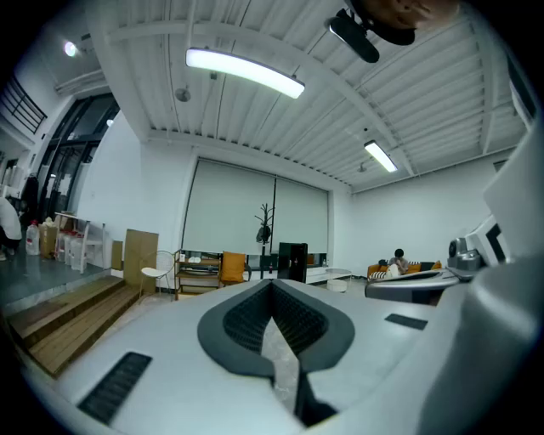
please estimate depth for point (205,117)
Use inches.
Maybe 66.5 inches.

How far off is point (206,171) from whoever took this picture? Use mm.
Somewhere near 2379 millimeters.

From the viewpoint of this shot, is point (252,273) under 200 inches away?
Yes.

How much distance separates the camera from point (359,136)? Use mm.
The depth is 1801 millimeters.

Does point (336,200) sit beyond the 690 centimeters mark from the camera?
No.

